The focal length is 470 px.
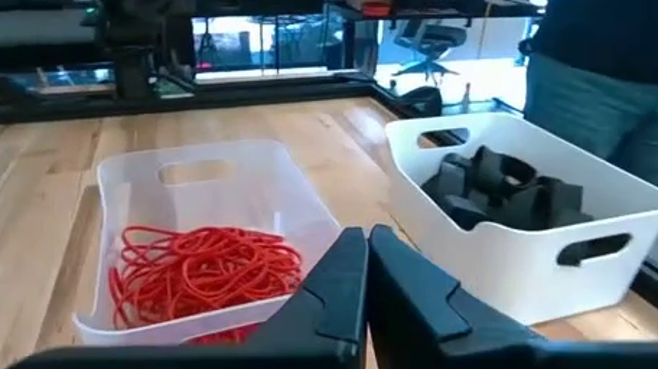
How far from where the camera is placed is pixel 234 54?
3.216 meters

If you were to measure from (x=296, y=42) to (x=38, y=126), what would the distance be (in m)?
2.758

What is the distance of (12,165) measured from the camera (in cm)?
51.6

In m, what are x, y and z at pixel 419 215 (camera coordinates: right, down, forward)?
(0.071, 0.024, 0.372)

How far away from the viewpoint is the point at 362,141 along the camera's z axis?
0.602 metres

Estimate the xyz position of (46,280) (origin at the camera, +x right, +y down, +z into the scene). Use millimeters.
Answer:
(-207, 70, 344)

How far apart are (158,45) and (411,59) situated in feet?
10.077

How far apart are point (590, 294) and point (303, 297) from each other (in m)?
0.312

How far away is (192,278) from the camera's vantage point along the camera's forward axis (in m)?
0.295

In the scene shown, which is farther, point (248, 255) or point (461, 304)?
point (248, 255)

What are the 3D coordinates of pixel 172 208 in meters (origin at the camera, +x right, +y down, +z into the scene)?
(-0.130, 0.019, 0.389)

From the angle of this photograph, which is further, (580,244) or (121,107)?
(121,107)

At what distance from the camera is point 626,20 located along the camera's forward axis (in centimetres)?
65.3

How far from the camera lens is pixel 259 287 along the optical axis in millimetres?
298

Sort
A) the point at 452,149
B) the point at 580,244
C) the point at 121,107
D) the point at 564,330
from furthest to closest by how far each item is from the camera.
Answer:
the point at 121,107
the point at 452,149
the point at 564,330
the point at 580,244

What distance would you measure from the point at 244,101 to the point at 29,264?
419 millimetres

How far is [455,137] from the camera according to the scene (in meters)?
0.460

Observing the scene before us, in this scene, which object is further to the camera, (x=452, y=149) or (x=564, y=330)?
(x=452, y=149)

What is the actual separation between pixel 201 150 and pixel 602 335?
0.313 m

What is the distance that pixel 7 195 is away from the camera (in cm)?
45.3

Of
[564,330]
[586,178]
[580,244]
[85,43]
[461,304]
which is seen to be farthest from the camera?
[85,43]

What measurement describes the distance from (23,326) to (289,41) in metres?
3.108

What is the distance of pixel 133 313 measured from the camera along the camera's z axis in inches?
11.24
